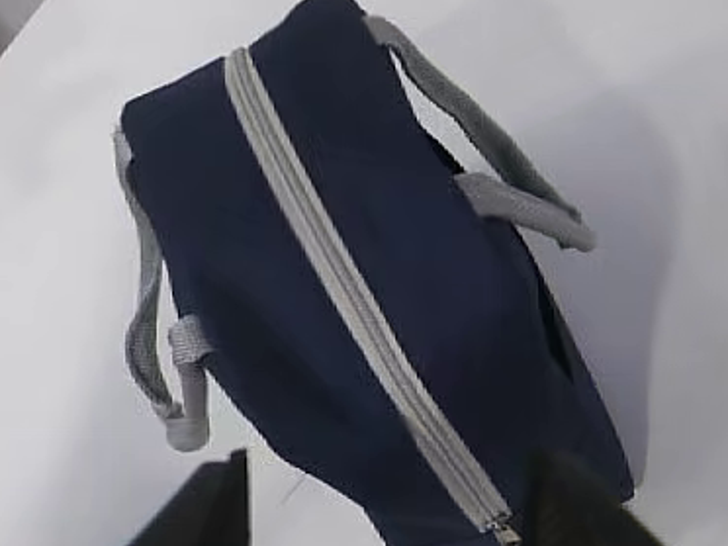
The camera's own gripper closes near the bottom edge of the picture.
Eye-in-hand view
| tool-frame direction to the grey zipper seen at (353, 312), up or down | down |
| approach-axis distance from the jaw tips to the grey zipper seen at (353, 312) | 0.220 m |
